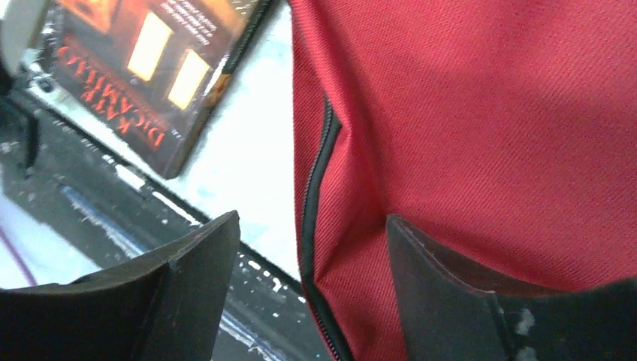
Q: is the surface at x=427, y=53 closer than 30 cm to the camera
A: Yes.
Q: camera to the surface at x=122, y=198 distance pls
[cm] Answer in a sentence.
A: The depth at the surface at x=122, y=198 is 28.1 cm.
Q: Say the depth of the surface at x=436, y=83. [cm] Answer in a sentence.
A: From the viewpoint of this photo, the surface at x=436, y=83 is 13.5 cm away.
